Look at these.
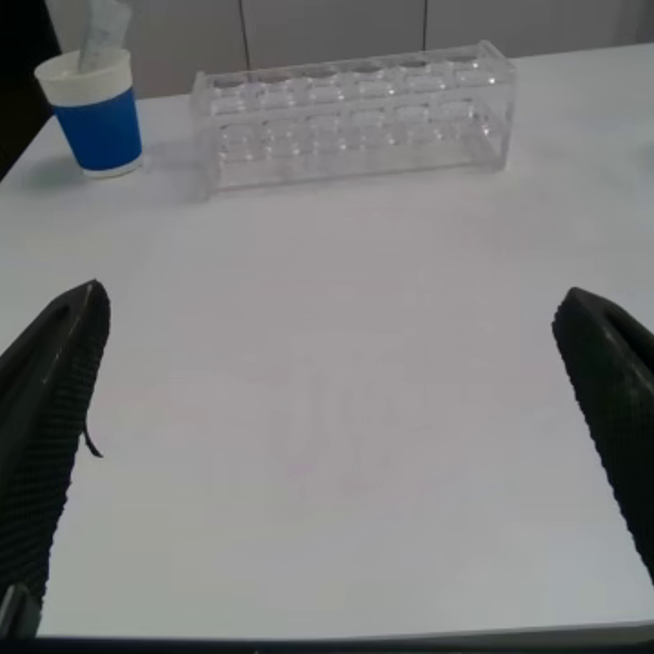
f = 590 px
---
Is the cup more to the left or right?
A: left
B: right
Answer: A
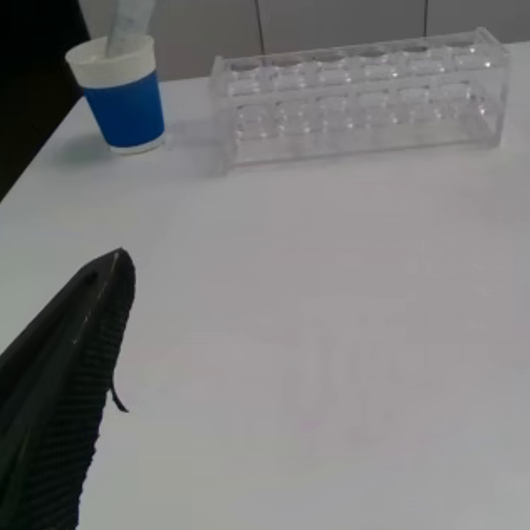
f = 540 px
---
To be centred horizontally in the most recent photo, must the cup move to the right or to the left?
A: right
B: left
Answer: A
